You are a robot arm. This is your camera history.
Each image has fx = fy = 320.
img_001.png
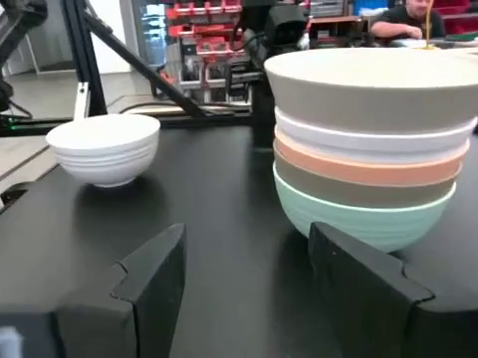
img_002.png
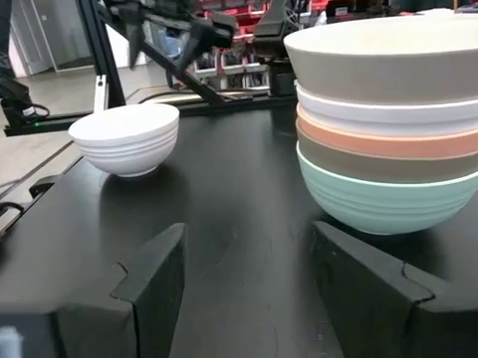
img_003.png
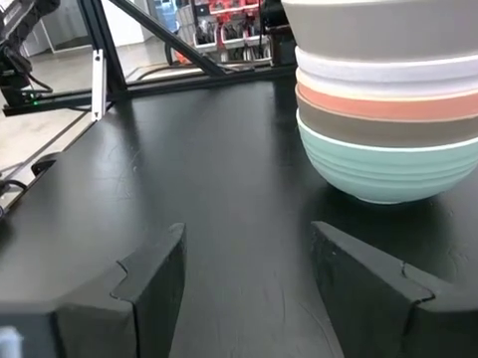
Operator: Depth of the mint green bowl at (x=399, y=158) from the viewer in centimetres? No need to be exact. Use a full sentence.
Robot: The mint green bowl at (x=399, y=158) lies at roughly 21 centimetres from the camera.
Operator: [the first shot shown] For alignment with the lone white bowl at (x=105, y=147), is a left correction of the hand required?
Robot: Yes
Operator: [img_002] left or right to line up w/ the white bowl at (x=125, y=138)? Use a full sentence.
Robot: Measured against the claw, the white bowl at (x=125, y=138) lies left.
